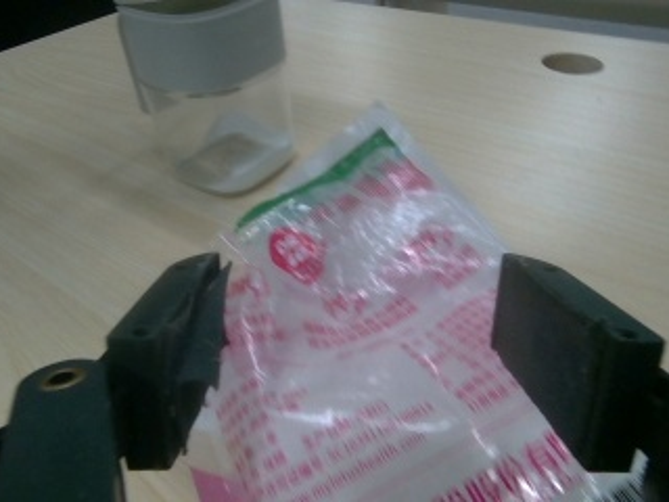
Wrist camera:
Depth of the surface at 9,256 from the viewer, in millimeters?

249

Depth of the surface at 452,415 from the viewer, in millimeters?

116

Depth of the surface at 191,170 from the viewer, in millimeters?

273

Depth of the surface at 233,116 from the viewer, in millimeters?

249

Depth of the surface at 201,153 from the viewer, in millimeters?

261

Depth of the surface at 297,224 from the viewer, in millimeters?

192

